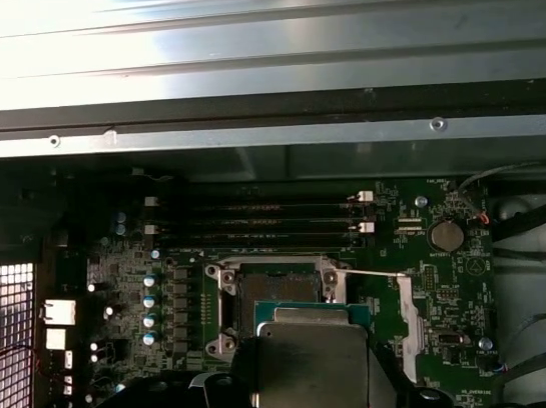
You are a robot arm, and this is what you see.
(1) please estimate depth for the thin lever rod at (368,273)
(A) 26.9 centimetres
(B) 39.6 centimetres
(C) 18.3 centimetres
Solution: (A) 26.9 centimetres
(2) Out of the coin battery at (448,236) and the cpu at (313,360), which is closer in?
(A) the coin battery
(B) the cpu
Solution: (B) the cpu
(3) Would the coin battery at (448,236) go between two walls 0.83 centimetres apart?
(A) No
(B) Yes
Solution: (A) No
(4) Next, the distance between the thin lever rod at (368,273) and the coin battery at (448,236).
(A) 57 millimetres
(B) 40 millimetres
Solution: (A) 57 millimetres
